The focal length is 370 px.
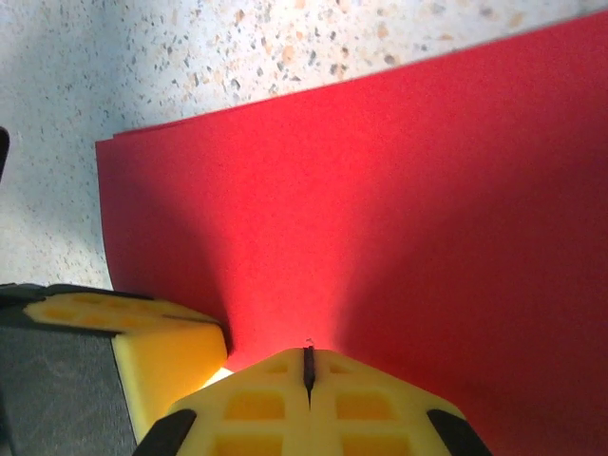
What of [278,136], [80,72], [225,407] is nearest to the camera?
[225,407]

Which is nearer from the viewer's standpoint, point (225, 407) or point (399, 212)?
point (225, 407)

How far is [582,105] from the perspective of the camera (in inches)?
2.42

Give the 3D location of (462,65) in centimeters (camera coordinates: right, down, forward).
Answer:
(3.1, -3.3, 7.3)

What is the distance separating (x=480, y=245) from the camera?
2.98 inches

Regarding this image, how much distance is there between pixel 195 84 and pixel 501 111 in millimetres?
101

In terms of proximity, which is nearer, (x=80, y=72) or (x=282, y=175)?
(x=282, y=175)

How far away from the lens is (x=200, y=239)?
14.1cm

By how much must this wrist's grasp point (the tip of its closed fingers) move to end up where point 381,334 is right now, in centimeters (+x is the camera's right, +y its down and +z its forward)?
(1.8, -0.8, 0.2)

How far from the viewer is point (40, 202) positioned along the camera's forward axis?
0.911ft

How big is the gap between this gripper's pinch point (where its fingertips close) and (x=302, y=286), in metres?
0.03

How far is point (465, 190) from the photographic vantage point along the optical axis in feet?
0.25

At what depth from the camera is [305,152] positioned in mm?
102

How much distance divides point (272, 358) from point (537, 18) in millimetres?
83

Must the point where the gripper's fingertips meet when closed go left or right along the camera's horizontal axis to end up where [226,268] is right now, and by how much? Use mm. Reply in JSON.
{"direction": "left", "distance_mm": 30}

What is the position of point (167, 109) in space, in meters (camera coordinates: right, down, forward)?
(-0.054, -0.048, 0.144)

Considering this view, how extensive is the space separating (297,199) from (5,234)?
1.334 feet

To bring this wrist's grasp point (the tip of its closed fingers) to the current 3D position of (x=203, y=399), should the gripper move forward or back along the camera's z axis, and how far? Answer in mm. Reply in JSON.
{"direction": "back", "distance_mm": 27}

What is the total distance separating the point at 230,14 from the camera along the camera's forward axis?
0.372 ft

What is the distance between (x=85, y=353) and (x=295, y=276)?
0.06 meters

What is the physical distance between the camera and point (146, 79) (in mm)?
151

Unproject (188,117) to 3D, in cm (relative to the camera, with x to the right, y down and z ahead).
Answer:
(-4.3, -4.2, 13.6)

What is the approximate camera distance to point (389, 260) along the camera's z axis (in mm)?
90

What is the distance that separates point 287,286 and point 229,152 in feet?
0.16

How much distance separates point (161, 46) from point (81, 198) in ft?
0.40

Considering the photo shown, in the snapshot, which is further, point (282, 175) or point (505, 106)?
point (282, 175)

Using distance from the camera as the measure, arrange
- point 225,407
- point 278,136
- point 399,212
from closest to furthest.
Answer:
point 225,407, point 399,212, point 278,136
